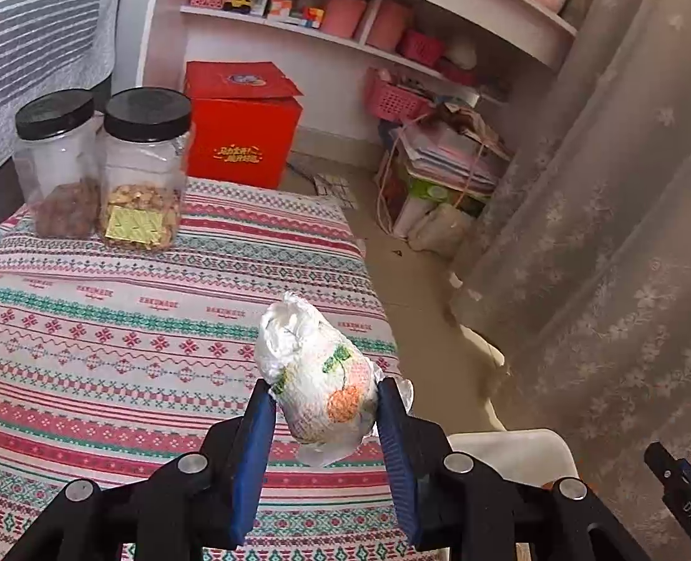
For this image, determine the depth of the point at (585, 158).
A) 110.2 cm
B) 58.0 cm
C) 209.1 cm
B)
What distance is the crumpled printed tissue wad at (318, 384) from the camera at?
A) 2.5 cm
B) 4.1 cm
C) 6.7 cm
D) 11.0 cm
D)
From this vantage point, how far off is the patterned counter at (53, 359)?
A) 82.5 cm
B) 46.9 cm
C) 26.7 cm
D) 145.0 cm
C)
